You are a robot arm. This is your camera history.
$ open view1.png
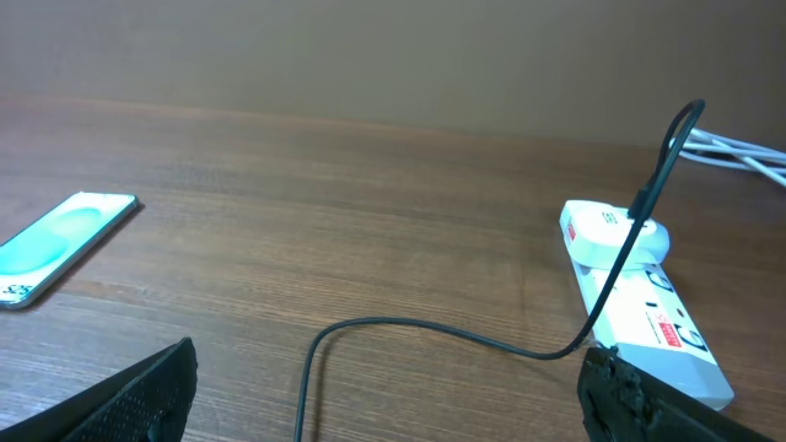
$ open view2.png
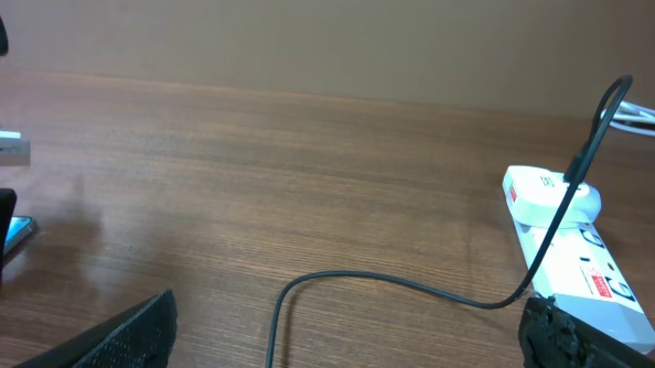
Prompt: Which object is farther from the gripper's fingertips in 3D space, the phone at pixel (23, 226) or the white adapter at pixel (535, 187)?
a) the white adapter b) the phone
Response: b) the phone

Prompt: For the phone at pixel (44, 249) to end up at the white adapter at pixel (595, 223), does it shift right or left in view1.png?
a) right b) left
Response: a) right

